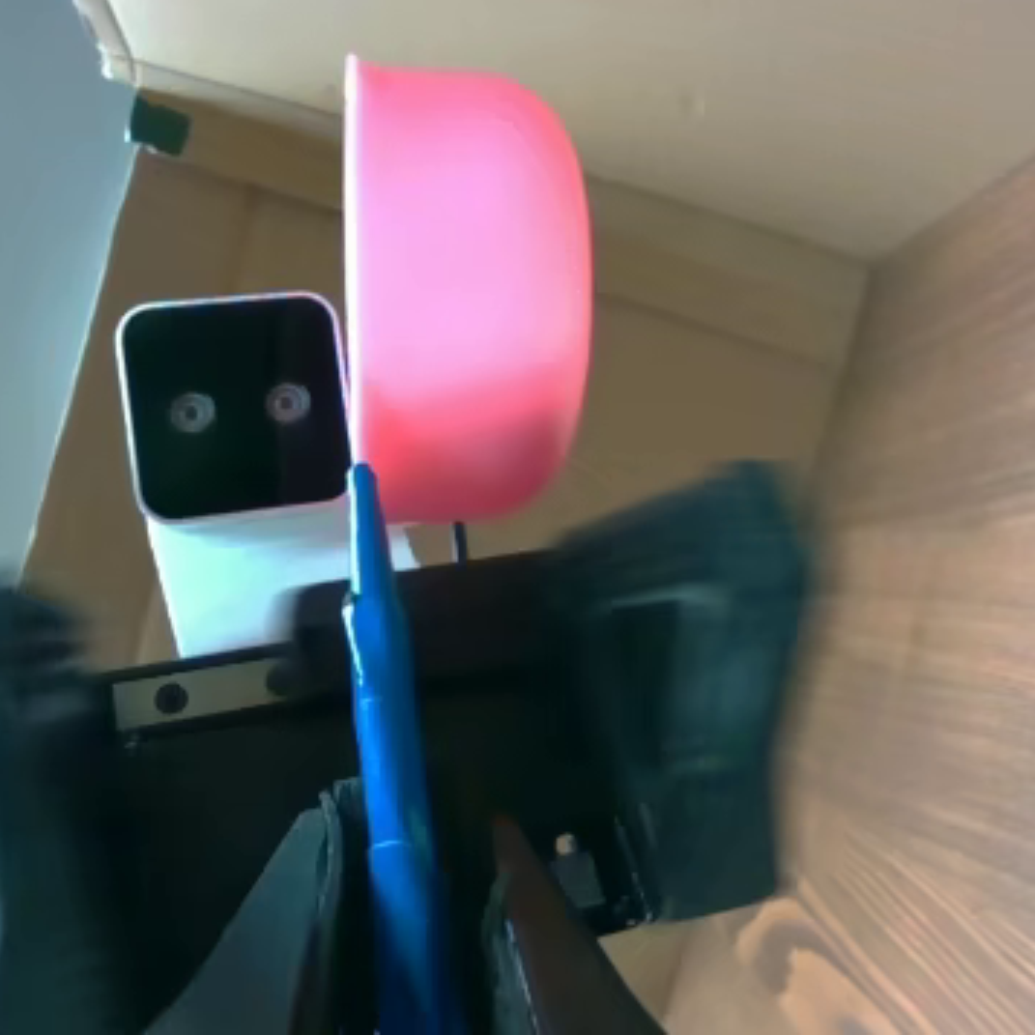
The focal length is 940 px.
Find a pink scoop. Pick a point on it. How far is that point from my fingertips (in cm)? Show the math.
Where the fingertips would meet: at (414, 857), depth ≈ 9.5 cm
Pink scoop: at (468, 195), depth ≈ 13.1 cm
Ahead = object depth - fingertip depth = 13.1 - 9.5 = 3.6 cm
Right of the fingertips ≈ 0.7 cm
Down from the fingertips ≈ -7.9 cm
Distance = √(ahead² + right² + down²) = √(3.6² + 0.7² + (-7.9)²) = 8.7 cm
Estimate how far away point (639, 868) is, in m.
0.154
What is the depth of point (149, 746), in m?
0.161
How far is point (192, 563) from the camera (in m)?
0.183
